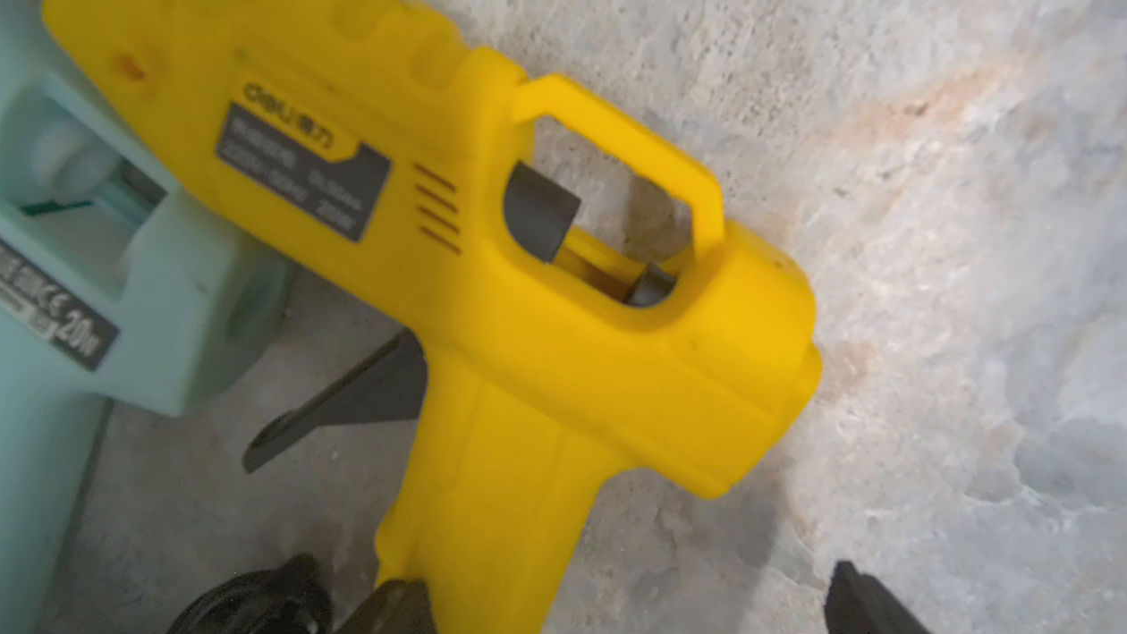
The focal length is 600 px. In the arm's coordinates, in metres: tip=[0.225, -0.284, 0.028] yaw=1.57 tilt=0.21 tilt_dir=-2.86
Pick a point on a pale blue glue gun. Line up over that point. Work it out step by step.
Pale blue glue gun: at (45, 283)
Where the gripper would land: (638, 521)
Gap right in the image ≈ -0.074 m
Gap up in the image ≈ 0.051 m
Image right, in the arm's axes = (cos(yaw), sin(yaw)) = (cos(1.57), sin(1.57)) = (0.001, 1.000)
Image up, in the arm's axes = (-sin(yaw), cos(yaw)) = (-1.000, 0.001)
Move = gap right × image right + gap up × image up = -0.074 × (0.001, 1.000) + 0.051 × (-1.000, 0.001) = (-0.051, -0.074) m
New position = tip + move = (0.225, -0.284) + (-0.051, -0.074) = (0.174, -0.358) m
Length of the move = √((-0.051)² + (-0.074)²) = 0.090 m
Already lined up (within 0.02 m)? 0.090 ≥ 0.02, so no
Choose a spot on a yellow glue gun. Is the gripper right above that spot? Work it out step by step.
Yellow glue gun: at (313, 100)
Where the gripper would land: (638, 521)
Gap right in the image ≈ -0.034 m
Gap up in the image ≈ 0.072 m
Image right, in the arm's axes = (cos(yaw), sin(yaw)) = (cos(1.57), sin(1.57)) = (0.001, 1.000)
Image up, in the arm's axes = (-sin(yaw), cos(yaw)) = (-1.000, 0.001)
Move = gap right × image right + gap up × image up = -0.034 × (0.001, 1.000) + 0.072 × (-1.000, 0.001) = (-0.072, -0.034) m
New position = tip + move = (0.225, -0.284) + (-0.072, -0.034) = (0.153, -0.318) m
Length of the move = √((-0.072)² + (-0.034)²) = 0.080 m
Lined up (within 0.02 m)? 0.080 ≥ 0.02, so no
